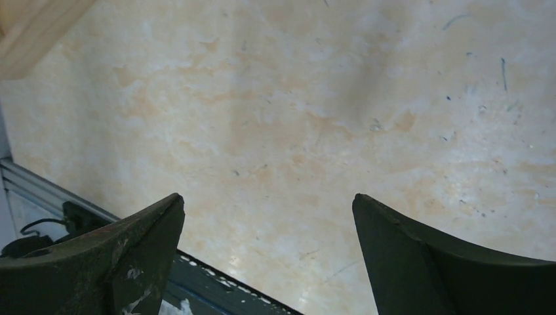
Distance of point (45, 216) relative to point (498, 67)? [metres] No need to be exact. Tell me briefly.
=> Close to 0.76 m.
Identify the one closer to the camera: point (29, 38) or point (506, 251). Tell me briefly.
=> Point (506, 251), by the look of it.
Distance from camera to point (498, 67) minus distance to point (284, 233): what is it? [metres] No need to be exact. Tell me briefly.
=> Roughly -0.13 m.
